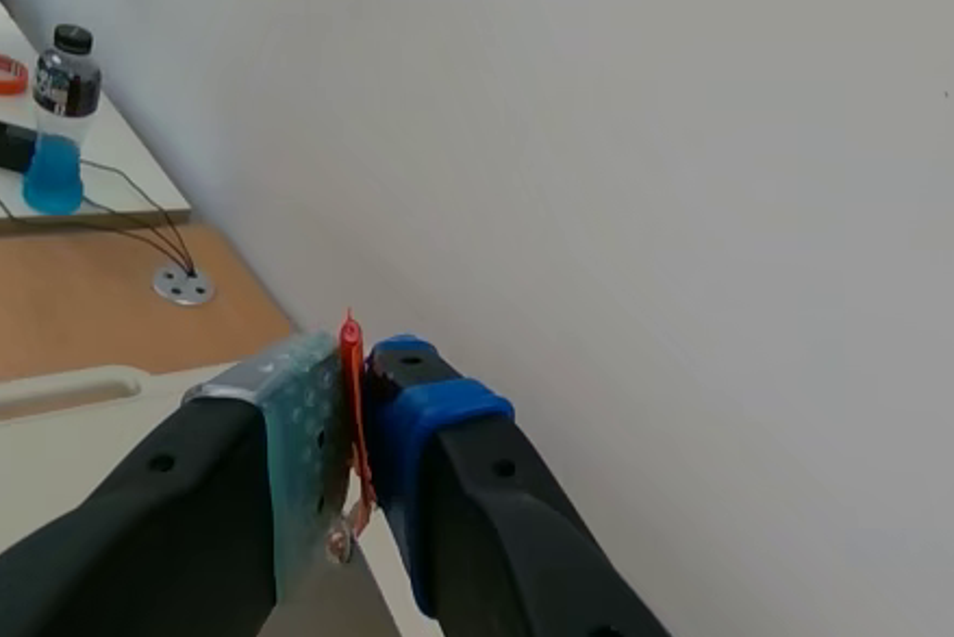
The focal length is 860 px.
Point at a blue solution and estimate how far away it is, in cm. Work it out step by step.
Location: (53, 190)
Opposite edges: (48, 214), (63, 137)
Span in pixels = √((63 - 48)² + (214 - 137)²) = 78 px
Physical span ≈ 9.4 cm
Depth = focal length · physical span / span in pixels = 860 · 9.4 / 78 = 103.6 cm
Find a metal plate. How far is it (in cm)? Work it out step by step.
Location: (179, 288)
Opposite edges: (156, 278), (214, 294)
Span in pixels = √((214 - 156)² + (294 - 278)²) = 60 px
Physical span ≈ 7.1 cm
Depth = focal length · physical span / span in pixels = 860 · 7.1 / 60 = 101.8 cm
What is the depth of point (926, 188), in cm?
52.2
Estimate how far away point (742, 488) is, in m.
0.650
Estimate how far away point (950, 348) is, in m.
0.529
